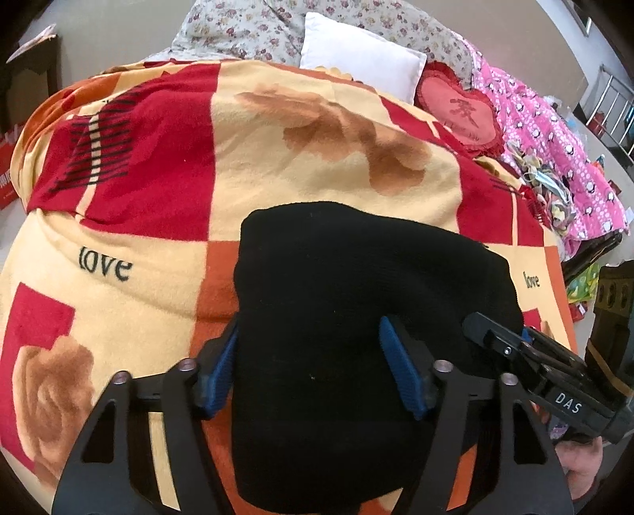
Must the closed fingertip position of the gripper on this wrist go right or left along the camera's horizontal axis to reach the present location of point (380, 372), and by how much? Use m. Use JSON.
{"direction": "right", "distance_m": 0.029}

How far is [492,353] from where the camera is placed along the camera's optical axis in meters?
0.109

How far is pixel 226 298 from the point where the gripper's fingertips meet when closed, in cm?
5.4

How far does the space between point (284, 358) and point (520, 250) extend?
371mm

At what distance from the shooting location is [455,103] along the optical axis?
605mm

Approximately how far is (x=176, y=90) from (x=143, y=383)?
9.76 inches

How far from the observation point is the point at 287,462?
68 millimetres

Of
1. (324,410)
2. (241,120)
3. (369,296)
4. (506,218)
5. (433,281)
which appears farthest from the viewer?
(506,218)

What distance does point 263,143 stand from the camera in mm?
183

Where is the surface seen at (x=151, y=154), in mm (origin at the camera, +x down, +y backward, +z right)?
(-90, -161, -139)

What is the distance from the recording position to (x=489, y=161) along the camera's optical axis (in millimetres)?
581

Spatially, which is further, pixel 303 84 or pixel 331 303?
pixel 303 84

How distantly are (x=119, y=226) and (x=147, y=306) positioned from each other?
2.85 inches

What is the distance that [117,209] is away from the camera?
14.7 cm

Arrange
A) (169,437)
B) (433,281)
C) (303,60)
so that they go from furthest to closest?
(303,60)
(433,281)
(169,437)

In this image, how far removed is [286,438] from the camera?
2.91 inches

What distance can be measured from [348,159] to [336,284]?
0.448 ft

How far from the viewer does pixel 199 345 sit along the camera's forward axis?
0.400 ft

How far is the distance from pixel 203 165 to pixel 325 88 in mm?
211

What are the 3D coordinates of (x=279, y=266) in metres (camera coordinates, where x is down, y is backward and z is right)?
(0.003, -0.108, -0.015)

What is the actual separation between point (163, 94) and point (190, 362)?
0.229 metres

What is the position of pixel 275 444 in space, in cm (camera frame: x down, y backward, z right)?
(7.0, -7.2, -1.5)

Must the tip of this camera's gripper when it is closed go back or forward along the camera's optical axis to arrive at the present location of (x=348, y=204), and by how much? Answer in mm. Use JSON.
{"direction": "forward", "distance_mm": 79}

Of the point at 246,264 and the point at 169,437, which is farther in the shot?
the point at 246,264

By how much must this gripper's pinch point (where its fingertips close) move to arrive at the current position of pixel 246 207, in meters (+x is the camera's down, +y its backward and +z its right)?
(-0.075, -0.053, -0.052)

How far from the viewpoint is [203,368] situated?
74 mm

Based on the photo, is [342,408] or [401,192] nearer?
[342,408]
